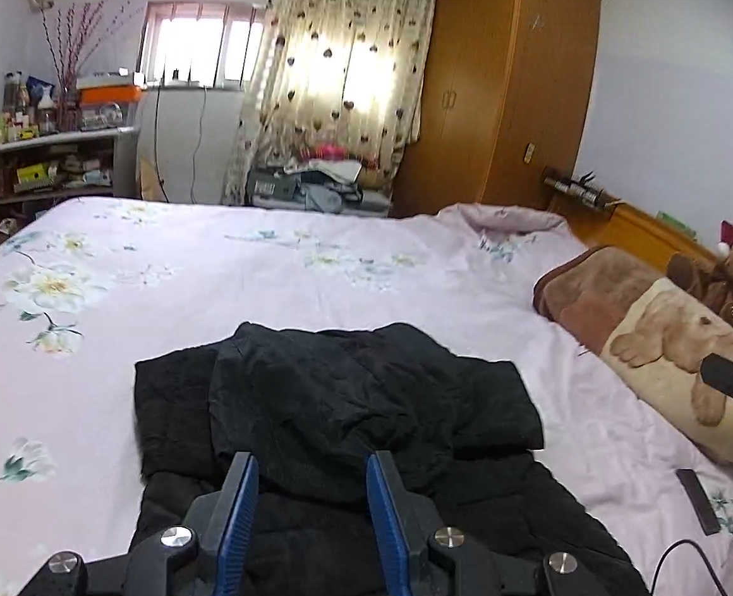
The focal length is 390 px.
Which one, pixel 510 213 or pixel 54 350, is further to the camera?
pixel 510 213

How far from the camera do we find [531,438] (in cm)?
46.0

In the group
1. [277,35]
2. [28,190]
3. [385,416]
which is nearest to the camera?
[385,416]

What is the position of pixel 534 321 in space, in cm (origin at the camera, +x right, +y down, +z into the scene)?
(42.7, 4.6, 91.9)

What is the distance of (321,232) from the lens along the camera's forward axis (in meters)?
1.14

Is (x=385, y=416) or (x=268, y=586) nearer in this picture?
(x=268, y=586)

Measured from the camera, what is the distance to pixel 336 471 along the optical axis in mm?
328

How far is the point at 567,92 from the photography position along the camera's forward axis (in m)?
1.46

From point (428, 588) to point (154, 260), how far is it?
810 millimetres

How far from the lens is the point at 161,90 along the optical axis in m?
1.60

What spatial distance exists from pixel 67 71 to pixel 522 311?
7.101 feet

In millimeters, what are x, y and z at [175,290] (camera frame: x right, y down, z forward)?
(-335, -22, 630)

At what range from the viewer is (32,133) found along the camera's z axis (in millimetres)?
1179

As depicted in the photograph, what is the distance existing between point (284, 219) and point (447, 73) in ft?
4.09

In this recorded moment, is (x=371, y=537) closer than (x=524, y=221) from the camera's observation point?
Yes

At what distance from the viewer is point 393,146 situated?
6.685 feet

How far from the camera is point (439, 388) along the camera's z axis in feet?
1.46

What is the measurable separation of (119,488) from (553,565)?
368 millimetres

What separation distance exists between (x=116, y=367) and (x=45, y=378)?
100mm

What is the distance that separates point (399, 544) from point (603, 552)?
1.329ft

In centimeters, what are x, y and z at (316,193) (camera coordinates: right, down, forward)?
(-22.1, -48.9, 176.6)

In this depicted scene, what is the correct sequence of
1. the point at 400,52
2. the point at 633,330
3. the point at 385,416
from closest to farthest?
1. the point at 385,416
2. the point at 633,330
3. the point at 400,52

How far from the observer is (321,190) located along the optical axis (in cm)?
177.9
